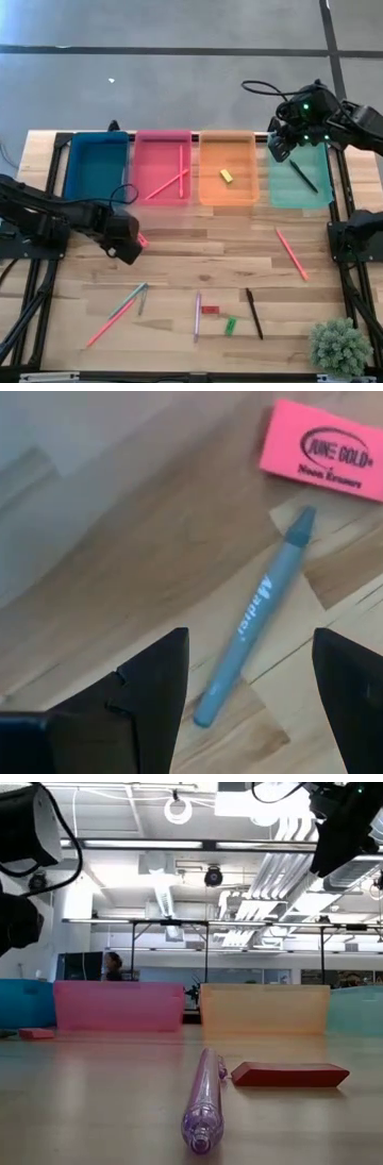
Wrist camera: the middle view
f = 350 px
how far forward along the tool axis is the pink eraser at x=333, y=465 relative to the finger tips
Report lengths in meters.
About 0.018 m along the axis.
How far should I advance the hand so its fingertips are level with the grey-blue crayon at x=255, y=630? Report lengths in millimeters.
15 mm forward.
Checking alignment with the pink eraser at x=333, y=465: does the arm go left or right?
Should be right.
